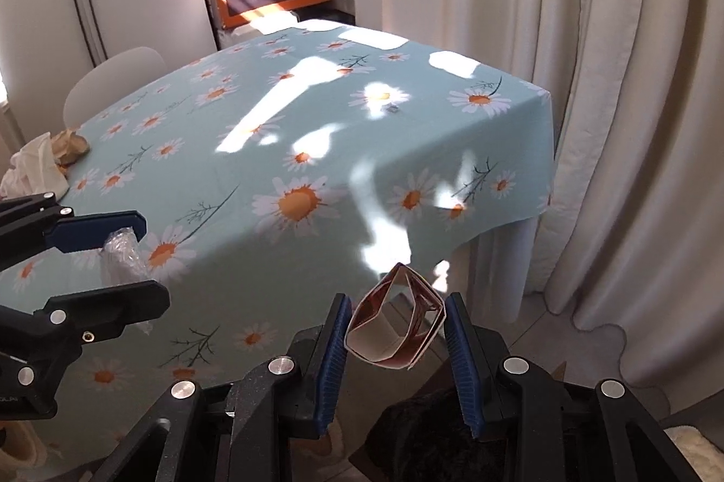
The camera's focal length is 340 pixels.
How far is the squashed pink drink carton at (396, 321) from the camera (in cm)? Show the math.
Actual size ≈ 3.2 cm
Edge pixels: (367, 362), (426, 280)
Size in pixels = √((426 - 367)² + (362 - 280)²) = 101 px
Depth = focal length × actual size / size in pixels = 340 × 3.2 / 101 = 10.8 cm
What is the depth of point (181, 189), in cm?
23.9
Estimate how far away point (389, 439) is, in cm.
32.2
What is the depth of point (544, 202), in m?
0.407
